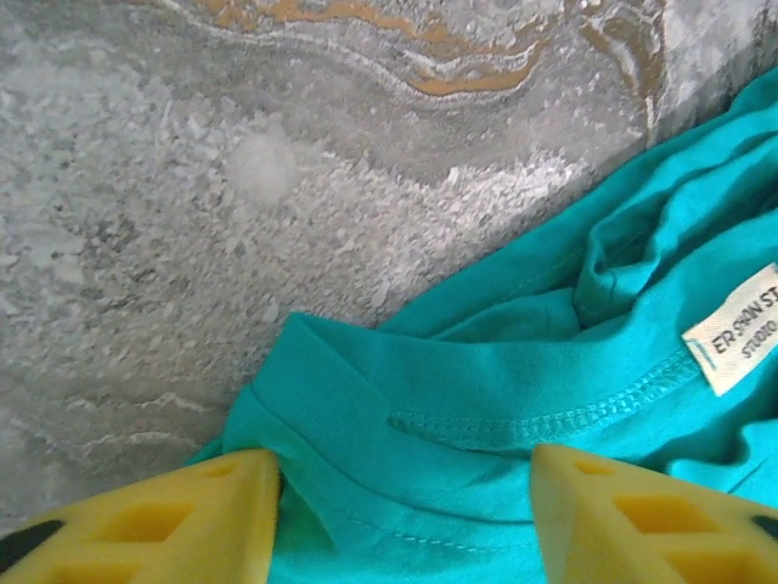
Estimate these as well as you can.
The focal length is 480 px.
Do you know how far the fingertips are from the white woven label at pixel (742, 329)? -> The gap is 8.8 cm.
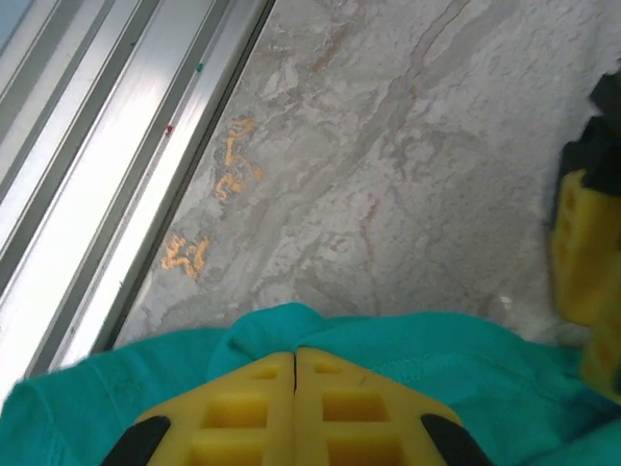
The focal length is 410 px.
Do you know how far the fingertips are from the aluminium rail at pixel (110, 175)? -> The gap is 11.4 cm.
